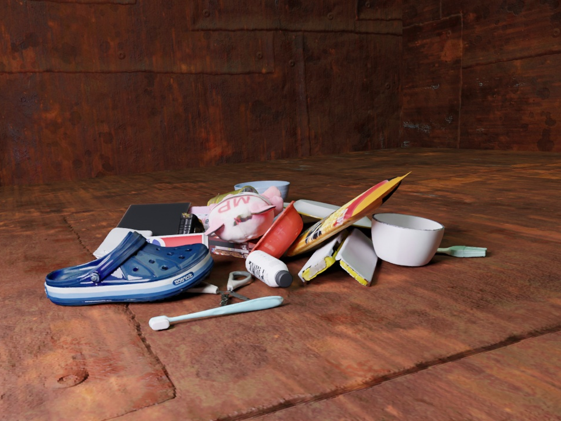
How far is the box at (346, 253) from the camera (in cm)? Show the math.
Edges: (299, 271), (374, 271)
Actual span ≈ 12.2 cm
Span in pixels = 374 - 299 = 75 px
Focal length ≈ 540 px
Distance from the camera = focal length · actual span / span in pixels = 540 · 12.2 / 75 = 87.8 cm
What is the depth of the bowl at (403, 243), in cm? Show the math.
Edges: (371, 235), (443, 235)
Actual span ≈ 11.8 cm
Span in pixels = 443 - 371 = 72 px
Distance from the camera = focal length · actual span / span in pixels = 540 · 11.8 / 72 = 88.5 cm
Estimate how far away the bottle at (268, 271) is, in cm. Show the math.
Edges: (248, 255), (290, 284)
Actual span ≈ 7.9 cm
Span in pixels = √((290 - 248)² + (284 - 255)²) = 51 px
Distance from the camera = focal length · actual span / span in pixels = 540 · 7.9 / 51 = 83.6 cm
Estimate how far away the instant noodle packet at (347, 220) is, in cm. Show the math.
Edges: (285, 254), (409, 172)
Actual span ≈ 25.3 cm
Span in pixels = √((409 - 285)² + (254 - 172)²) = 149 px
Distance from the camera = focal length · actual span / span in pixels = 540 · 25.3 / 149 = 91.7 cm
